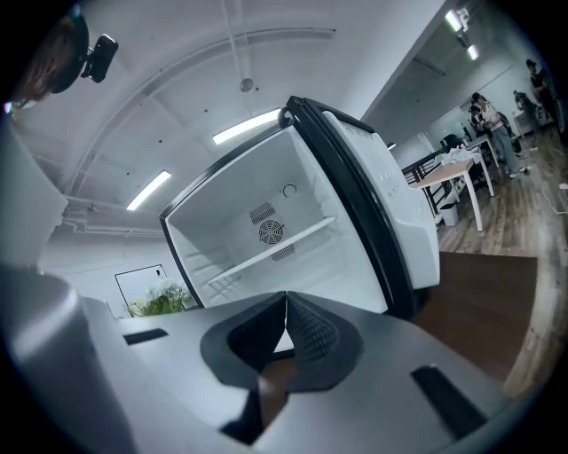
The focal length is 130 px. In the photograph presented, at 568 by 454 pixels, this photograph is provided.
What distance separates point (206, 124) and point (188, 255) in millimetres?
3176

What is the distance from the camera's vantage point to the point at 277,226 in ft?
1.48

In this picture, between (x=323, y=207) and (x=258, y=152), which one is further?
(x=323, y=207)

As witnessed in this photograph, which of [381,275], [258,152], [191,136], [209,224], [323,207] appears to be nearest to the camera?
[381,275]

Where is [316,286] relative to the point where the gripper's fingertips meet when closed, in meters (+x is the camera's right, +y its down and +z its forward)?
(0.110, 0.154, 0.334)

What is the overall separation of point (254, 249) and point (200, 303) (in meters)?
0.25

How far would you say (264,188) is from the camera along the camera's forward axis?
16.42 inches

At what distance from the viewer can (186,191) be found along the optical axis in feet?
0.87

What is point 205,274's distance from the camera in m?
0.32

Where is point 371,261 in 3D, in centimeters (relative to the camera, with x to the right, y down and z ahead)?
(15.3, 6.0, 21.6)

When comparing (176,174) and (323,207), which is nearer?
(323,207)

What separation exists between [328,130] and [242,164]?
0.593 ft

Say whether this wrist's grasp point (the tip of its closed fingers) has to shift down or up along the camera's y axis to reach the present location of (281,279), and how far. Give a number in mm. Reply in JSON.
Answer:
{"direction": "down", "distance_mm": 135}

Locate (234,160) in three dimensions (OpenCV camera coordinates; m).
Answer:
(-0.106, -0.138, 0.245)

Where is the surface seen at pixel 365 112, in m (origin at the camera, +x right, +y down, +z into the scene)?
(1.326, -1.963, 1.649)

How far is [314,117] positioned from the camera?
0.587ft

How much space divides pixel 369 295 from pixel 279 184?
410mm

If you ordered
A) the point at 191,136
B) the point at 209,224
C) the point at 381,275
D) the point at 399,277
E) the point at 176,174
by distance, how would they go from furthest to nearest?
the point at 176,174
the point at 191,136
the point at 209,224
the point at 381,275
the point at 399,277

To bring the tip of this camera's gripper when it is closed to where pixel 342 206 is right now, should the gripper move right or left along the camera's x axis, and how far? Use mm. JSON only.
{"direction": "right", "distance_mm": 103}

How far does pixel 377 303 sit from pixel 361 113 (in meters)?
2.82

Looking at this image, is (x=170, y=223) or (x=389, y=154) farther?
(x=389, y=154)

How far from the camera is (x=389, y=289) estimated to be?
0.20m

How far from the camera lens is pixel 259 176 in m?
0.34

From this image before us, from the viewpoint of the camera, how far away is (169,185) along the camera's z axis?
296.8cm

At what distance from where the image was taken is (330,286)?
417 mm

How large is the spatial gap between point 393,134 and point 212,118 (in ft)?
15.79

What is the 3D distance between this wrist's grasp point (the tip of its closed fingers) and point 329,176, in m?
0.20
